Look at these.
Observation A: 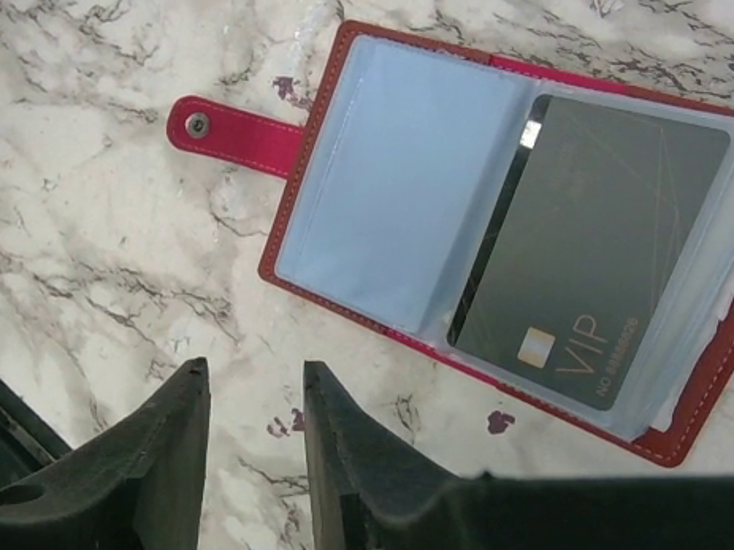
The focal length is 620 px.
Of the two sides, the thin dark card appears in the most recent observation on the right.
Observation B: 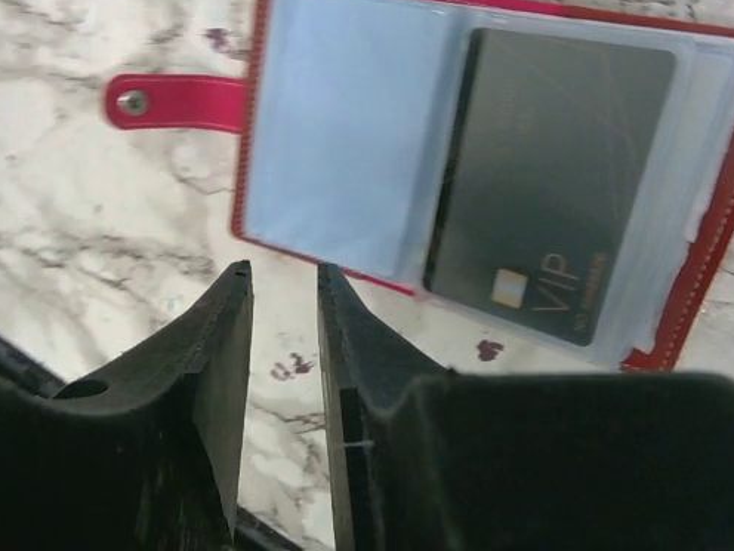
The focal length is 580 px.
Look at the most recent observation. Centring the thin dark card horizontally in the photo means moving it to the left.
